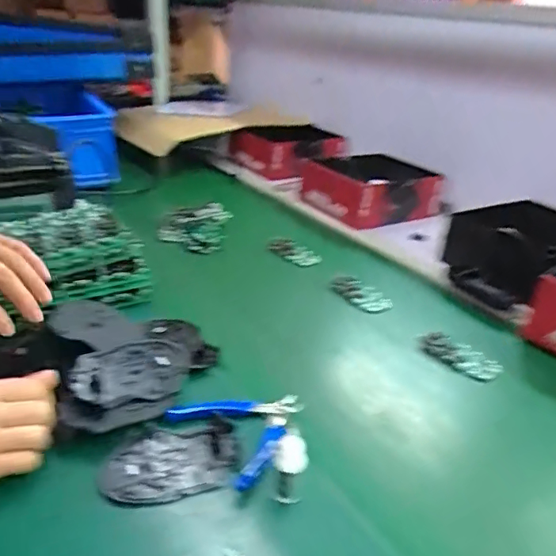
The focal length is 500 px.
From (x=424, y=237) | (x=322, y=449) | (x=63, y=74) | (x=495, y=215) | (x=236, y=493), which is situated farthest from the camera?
(x=63, y=74)

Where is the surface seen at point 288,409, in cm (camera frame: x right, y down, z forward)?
(1.1, 13.2, 50.5)

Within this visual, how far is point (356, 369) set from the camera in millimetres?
590

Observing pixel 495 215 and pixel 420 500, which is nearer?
pixel 420 500

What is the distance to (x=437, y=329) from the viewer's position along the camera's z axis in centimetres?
67.2

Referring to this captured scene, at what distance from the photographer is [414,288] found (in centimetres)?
75.3

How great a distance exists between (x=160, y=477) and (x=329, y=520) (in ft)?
0.479

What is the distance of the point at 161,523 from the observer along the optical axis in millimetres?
391

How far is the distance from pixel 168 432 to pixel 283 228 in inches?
19.95

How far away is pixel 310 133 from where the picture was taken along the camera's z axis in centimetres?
125.4

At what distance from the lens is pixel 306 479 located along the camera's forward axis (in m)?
0.426

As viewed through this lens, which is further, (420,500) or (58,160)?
(58,160)

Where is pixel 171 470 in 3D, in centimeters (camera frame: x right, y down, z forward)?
(-9.2, 16.6, 43.2)

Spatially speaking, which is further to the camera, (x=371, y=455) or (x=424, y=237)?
(x=424, y=237)

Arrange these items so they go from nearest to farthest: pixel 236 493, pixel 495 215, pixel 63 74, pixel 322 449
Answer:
pixel 236 493, pixel 322 449, pixel 495 215, pixel 63 74

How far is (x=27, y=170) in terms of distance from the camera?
80.6cm

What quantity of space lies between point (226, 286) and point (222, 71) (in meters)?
1.379

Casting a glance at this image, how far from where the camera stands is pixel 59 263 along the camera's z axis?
61.9 centimetres

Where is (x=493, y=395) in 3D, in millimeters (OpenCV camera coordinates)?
(243, 133, 566)

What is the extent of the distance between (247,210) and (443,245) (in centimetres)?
38.3

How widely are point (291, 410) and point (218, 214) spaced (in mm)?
504

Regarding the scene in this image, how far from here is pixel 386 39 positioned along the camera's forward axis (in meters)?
1.327

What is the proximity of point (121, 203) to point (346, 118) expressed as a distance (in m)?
0.780
